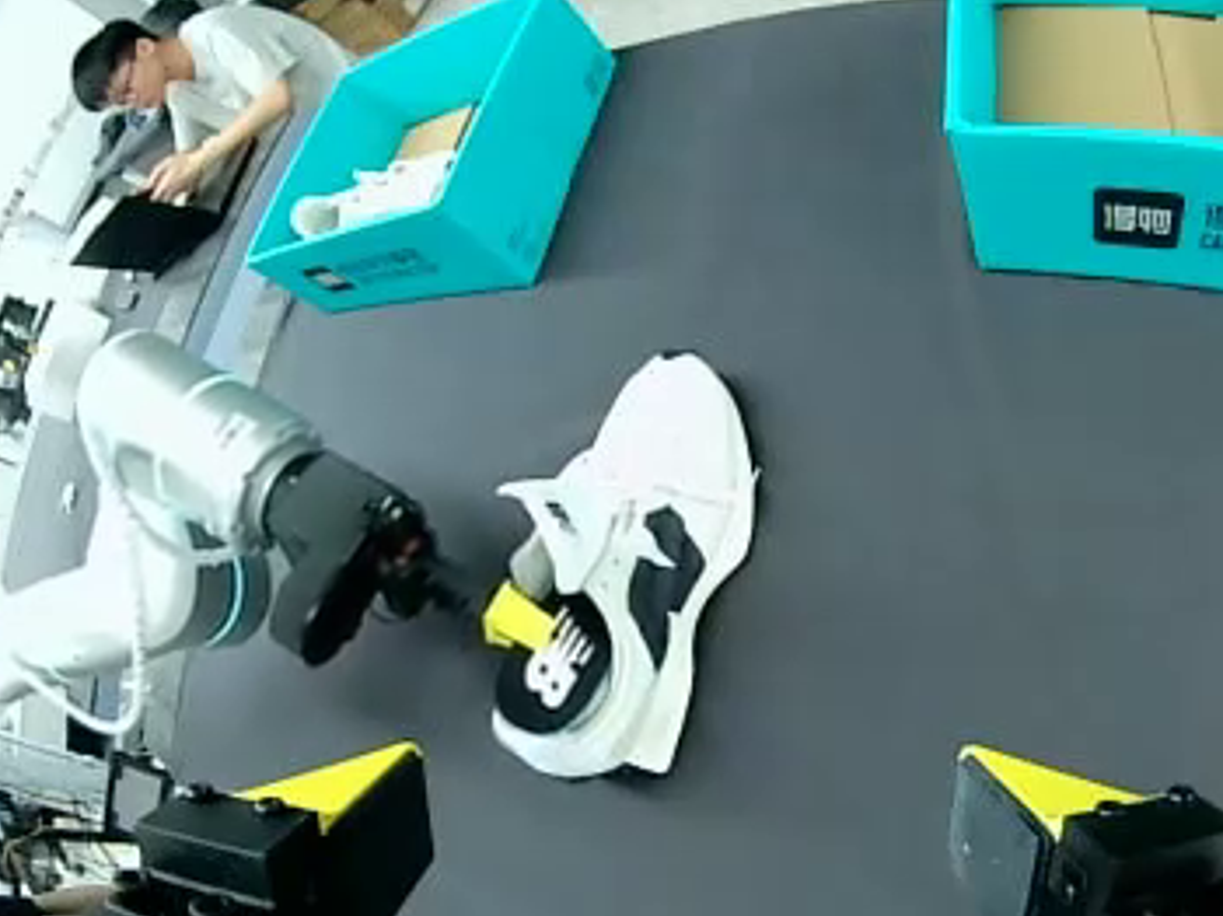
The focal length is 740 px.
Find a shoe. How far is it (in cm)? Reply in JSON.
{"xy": [644, 526], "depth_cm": 43.8}
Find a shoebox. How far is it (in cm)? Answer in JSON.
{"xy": [518, 61], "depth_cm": 58.5}
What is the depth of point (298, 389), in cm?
81.4
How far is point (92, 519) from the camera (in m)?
1.139
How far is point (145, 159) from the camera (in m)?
2.545
